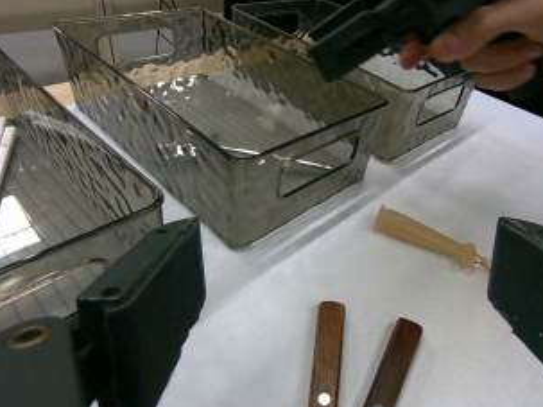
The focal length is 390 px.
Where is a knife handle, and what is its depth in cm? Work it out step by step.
Pixel: (384, 393)
Edges: (377, 370), (403, 381)
Size in pixels = sqrt((403 - 377)^2 + (381 - 370)^2) = 28 px
Actual size ≈ 1.5 cm
Depth = focal length * actual size / size in pixels = 390 * 1.5 / 28 = 20.9 cm
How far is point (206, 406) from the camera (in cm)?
19.1
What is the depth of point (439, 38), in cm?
22.1
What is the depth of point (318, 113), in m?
0.368
